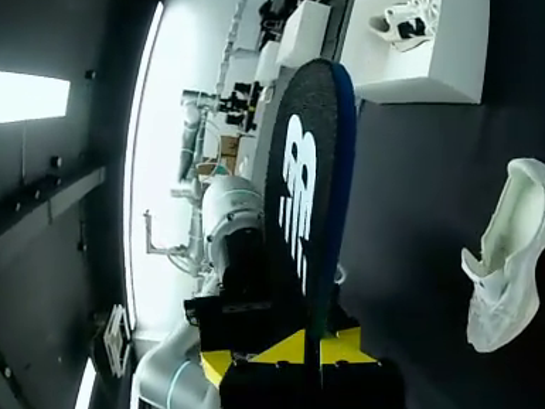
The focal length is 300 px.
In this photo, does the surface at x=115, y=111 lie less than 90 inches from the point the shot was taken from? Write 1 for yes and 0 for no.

0

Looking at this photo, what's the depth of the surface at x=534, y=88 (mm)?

The surface at x=534, y=88 has a depth from the camera of 304 millimetres.

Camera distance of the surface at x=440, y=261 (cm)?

From where the picture was taken, the surface at x=440, y=261 is about 49.3 centimetres away.

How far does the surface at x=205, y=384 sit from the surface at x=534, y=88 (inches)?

The direct distance between the surface at x=534, y=88 and the surface at x=205, y=384 works out to 29.7 inches.

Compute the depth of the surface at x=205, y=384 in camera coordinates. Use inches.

The estimated depth of the surface at x=205, y=384 from the camera is 18.0 inches.

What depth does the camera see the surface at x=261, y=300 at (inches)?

The distance from the camera to the surface at x=261, y=300 is 9.1 inches.

